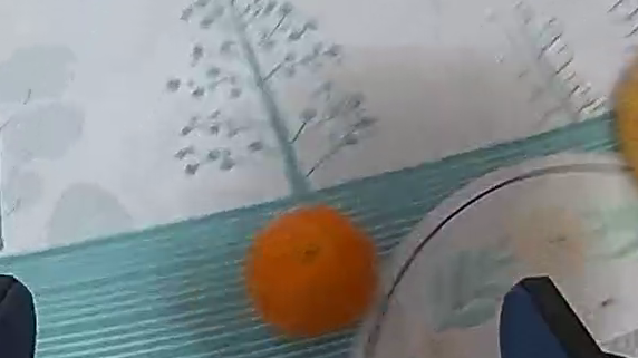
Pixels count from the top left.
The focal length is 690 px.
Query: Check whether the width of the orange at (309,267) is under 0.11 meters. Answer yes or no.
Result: yes
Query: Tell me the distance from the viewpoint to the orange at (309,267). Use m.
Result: 0.223 meters
